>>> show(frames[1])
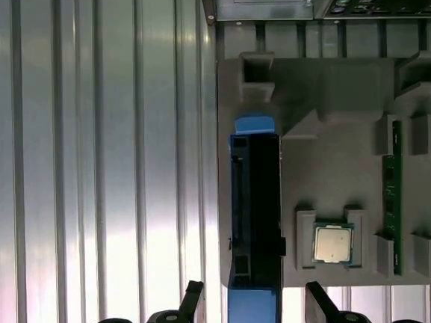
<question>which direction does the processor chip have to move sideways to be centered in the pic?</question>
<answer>left</answer>
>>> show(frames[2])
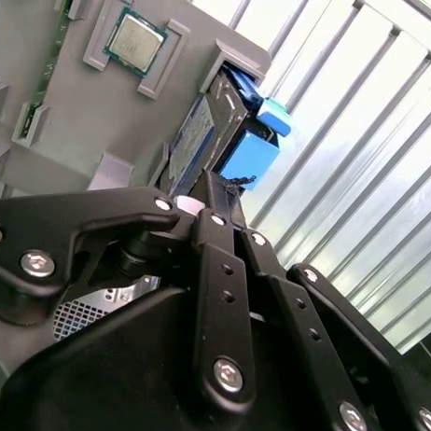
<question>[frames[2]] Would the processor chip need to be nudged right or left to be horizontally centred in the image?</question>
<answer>right</answer>
